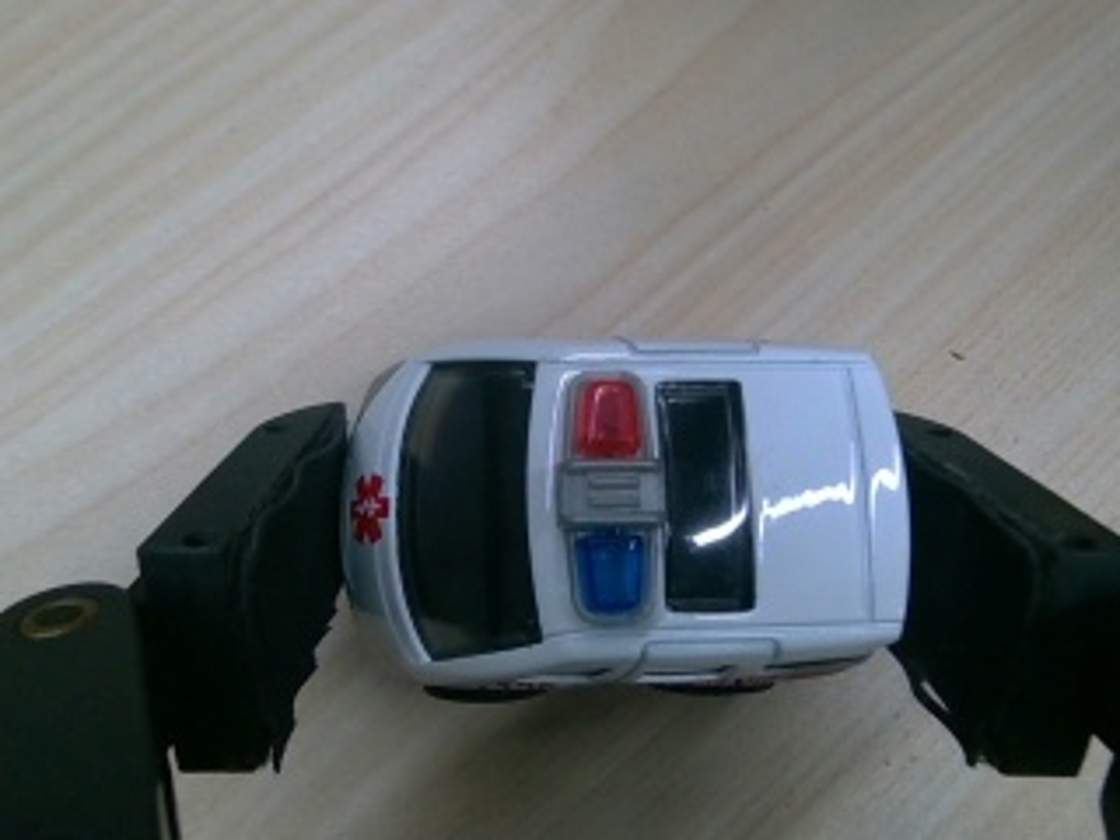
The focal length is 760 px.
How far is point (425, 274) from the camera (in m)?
0.126
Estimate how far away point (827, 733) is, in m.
0.110
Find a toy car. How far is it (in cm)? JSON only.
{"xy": [624, 498], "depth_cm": 6.5}
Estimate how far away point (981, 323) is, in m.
0.125
